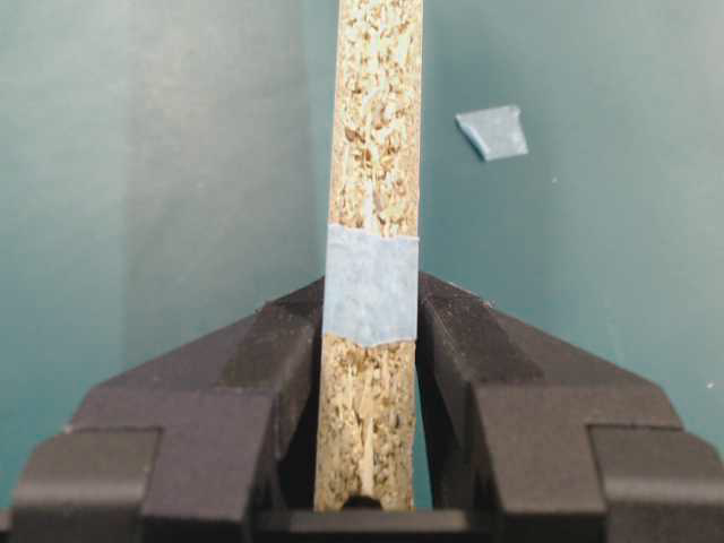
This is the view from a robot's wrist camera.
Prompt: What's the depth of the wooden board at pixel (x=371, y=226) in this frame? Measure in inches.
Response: About 4.6 inches from the camera.

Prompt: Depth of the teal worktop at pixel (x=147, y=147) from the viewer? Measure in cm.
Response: Its depth is about 21.9 centimeters.

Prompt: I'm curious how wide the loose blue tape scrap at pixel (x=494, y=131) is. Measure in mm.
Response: Looks like 17 millimeters.

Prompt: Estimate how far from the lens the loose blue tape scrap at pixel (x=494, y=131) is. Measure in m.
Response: I'd say 0.215 meters.

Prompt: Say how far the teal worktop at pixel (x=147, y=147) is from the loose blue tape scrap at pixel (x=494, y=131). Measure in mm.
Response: 105 millimeters

